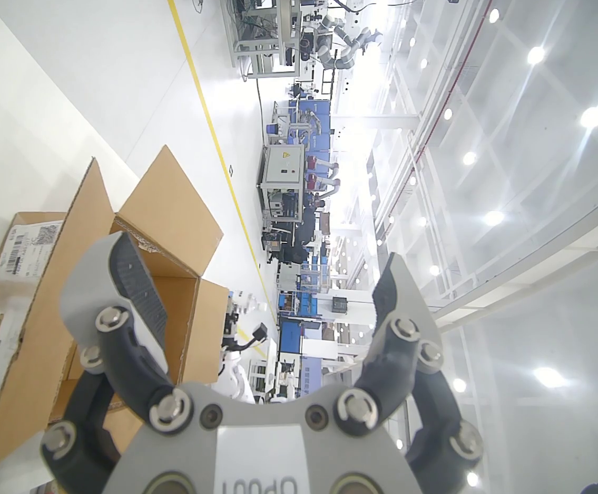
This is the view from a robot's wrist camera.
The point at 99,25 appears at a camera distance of 3.4ft.
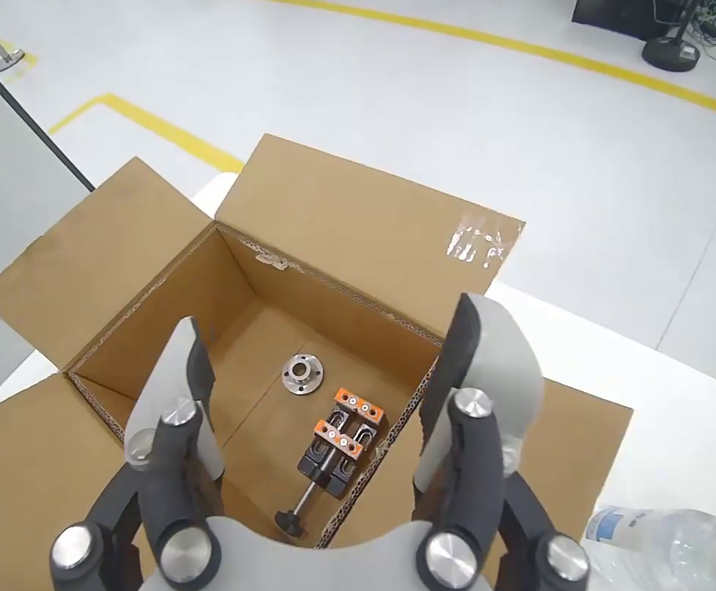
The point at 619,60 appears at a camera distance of 5.8ft.
